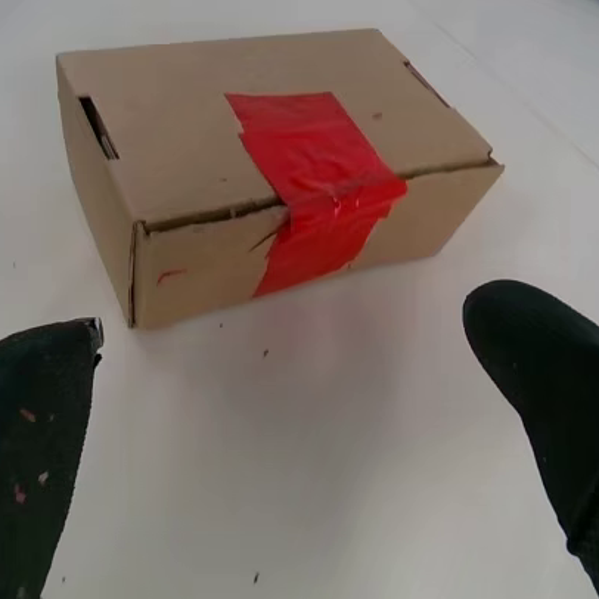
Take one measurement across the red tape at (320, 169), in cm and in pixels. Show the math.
Real size ≈ 6.3 cm
Opposite edges: (309, 94), (335, 271)
Apparent size = √((335 − 309)² + (271 − 94)²) = 179 px
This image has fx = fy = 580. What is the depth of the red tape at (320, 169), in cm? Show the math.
Distance = focal length × real size / apparent size = 580 × 6.3 / 179 = 20.4 cm
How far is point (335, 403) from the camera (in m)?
0.198
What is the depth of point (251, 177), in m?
0.171
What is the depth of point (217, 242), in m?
0.169
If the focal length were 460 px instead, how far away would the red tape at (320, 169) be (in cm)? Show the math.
Distance = focal length × real size / apparent size = 460 × 6.3 / 179 = 16.2 cm
